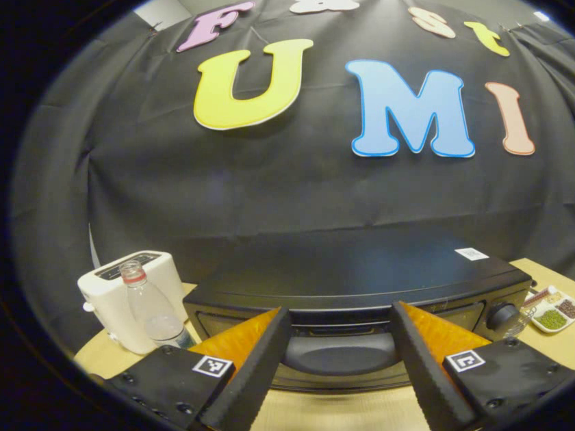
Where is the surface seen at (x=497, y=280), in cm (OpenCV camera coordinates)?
(18.9, 7.3, 12.3)

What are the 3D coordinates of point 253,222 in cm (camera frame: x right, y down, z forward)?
(-8.3, 2.0, 52.8)

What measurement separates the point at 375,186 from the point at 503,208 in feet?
1.36

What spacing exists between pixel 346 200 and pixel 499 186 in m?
0.46

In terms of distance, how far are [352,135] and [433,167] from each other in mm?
222

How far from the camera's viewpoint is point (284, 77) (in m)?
0.46

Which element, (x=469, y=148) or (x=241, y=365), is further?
(x=469, y=148)

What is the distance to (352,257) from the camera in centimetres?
24.8

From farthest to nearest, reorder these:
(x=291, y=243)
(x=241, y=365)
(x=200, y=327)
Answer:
(x=291, y=243)
(x=200, y=327)
(x=241, y=365)

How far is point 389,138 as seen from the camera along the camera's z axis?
1.459 ft

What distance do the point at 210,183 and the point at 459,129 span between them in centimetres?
67.5

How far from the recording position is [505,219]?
1.304 ft

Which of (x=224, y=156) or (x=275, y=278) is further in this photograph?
(x=224, y=156)

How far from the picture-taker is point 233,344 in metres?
0.10

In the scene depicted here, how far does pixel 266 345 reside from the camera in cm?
9.6

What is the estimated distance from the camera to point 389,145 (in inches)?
17.59

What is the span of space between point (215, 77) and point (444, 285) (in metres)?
0.73

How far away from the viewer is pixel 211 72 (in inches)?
19.83

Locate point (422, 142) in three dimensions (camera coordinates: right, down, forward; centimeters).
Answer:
(31.9, -20.5, 43.0)

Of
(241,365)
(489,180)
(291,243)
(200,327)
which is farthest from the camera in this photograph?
(489,180)

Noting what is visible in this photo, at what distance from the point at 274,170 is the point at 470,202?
514mm

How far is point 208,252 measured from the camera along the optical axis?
0.56 meters
